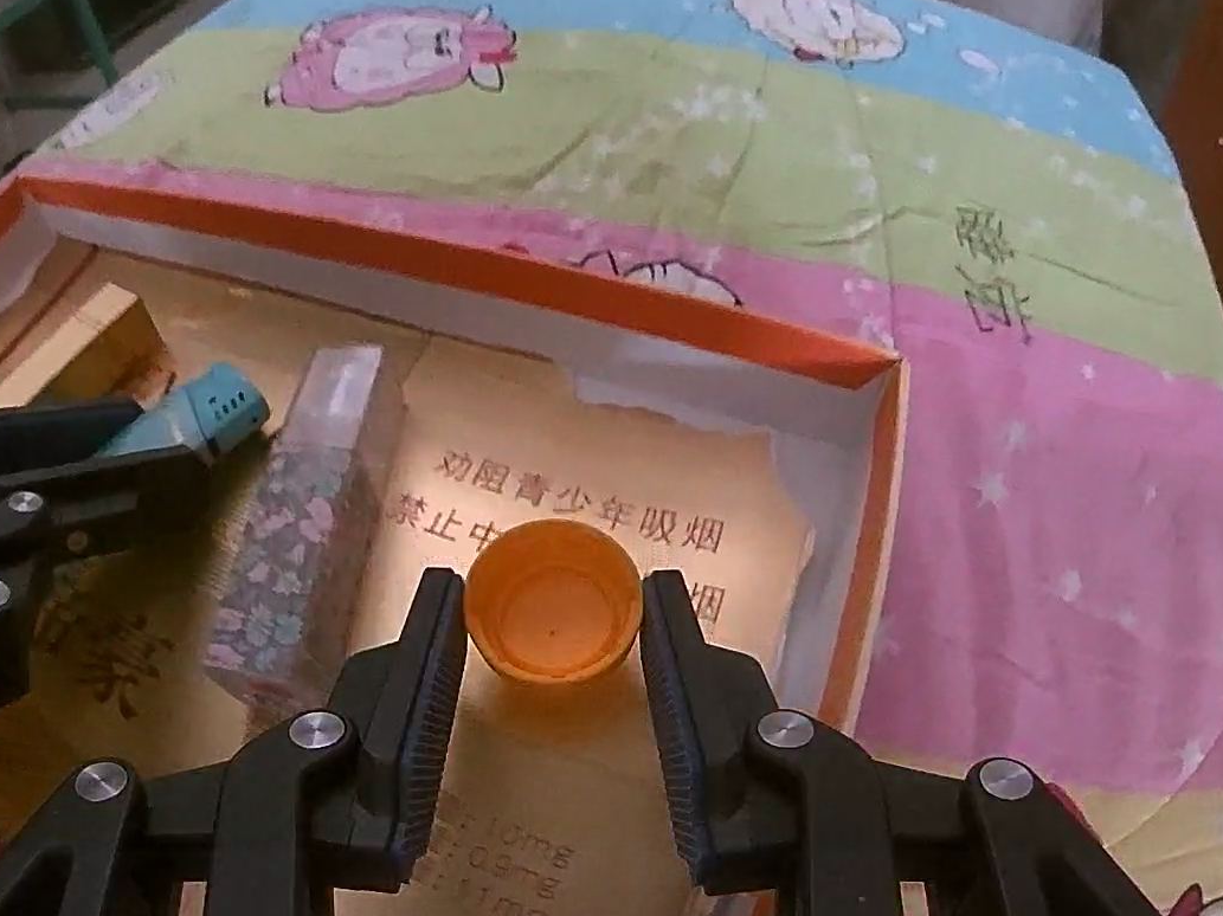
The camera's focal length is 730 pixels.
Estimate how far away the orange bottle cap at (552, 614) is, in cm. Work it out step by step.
True size: about 2.9 cm
Endpoints: (552, 520), (552, 683)
Size in pixels = 683 - 520 = 163 px
Distance from the camera = focal length * true size / size in pixels = 730 * 2.9 / 163 = 13.0 cm
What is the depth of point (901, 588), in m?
0.142
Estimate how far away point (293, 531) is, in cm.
13.1
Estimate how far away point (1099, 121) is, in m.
0.258
